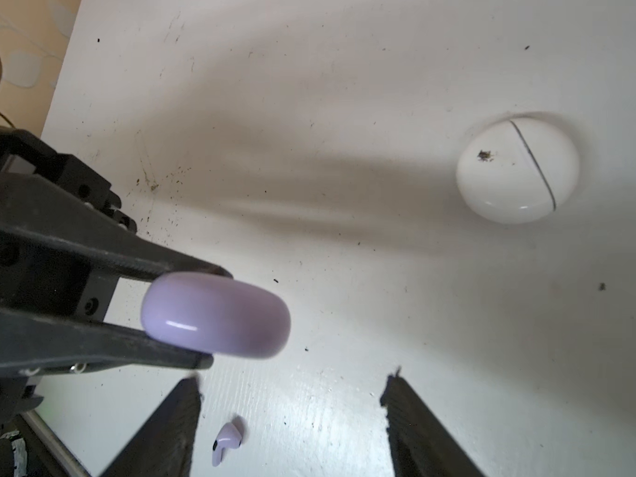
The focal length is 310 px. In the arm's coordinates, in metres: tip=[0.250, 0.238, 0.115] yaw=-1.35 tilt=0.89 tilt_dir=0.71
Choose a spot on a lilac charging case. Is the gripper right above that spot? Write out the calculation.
Lilac charging case: pixel (215, 321)
Spot straight below the gripper: (380, 357)
Error right in the image ≈ -0.015 m
Error up in the image ≈ 0.020 m
Image right, in the arm's axes = (cos(yaw), sin(yaw)) = (cos(-1.35), sin(-1.35)) = (0.219, -0.976)
Image up, in the arm's axes = (-sin(yaw), cos(yaw)) = (0.976, 0.219)
Move = error right × image right + error up × image up = -0.015 × (0.219, -0.976) + 0.020 × (0.976, 0.219) = (0.016, 0.019) m
Target = tip + move = (0.250, 0.238) + (0.016, 0.019) = (0.266, 0.257) m
Length of the move = √(0.016² + 0.019²) = 0.025 m
Lined up (within 0.02 m)? 0.025 ≥ 0.02, so no
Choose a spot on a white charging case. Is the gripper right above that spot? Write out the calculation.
White charging case: pixel (516, 171)
Spot straight below the gripper: (380, 357)
Error right in the image ≈ 0.078 m
Error up in the image ≈ 0.083 m
Image right, in the arm's axes = (cos(yaw), sin(yaw)) = (cos(-1.35), sin(-1.35)) = (0.219, -0.976)
Image up, in the arm's axes = (-sin(yaw), cos(yaw)) = (0.976, 0.219)
Move = error right × image right + error up × image up = 0.078 × (0.219, -0.976) + 0.083 × (0.976, 0.219) = (0.098, -0.058) m
Target = tip + move = (0.250, 0.238) + (0.098, -0.058) = (0.348, 0.180) m
Length of the move = √(0.098² + (-0.058)²) = 0.114 m
Lined up (within 0.02 m)? 0.114 ≥ 0.02, so no
